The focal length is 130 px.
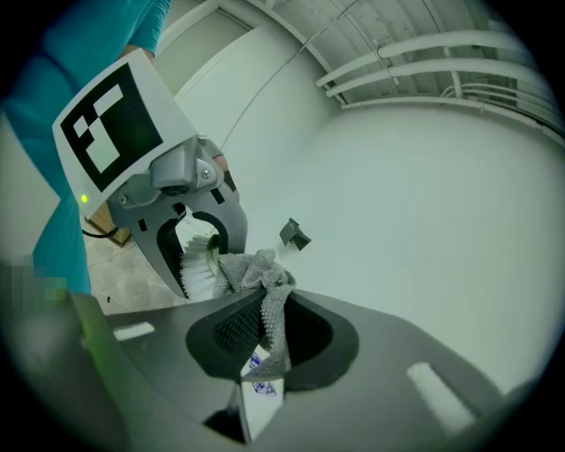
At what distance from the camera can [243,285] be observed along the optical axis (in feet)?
0.340

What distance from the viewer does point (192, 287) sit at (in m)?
0.110

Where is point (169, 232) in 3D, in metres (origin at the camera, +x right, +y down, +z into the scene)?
(-0.104, 0.009, 0.105)

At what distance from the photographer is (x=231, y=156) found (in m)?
1.418

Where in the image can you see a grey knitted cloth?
[275, 312]

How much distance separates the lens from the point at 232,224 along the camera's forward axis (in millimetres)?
115

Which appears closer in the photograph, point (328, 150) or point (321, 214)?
point (321, 214)

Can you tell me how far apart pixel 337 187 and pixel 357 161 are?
0.846ft

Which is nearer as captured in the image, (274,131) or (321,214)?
(321,214)

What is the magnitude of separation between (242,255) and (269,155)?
5.408 feet

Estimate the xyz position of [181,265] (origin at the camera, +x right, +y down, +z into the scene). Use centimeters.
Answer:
(-10.5, 4.5, 12.0)

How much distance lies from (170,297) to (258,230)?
3.228 feet

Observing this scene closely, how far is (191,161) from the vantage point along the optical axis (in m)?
0.070

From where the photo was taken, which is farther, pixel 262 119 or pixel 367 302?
pixel 262 119

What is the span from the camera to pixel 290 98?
1.250 m

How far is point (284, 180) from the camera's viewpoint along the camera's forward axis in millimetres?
1425

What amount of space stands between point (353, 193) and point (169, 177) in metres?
0.837

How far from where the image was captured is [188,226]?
1149 mm
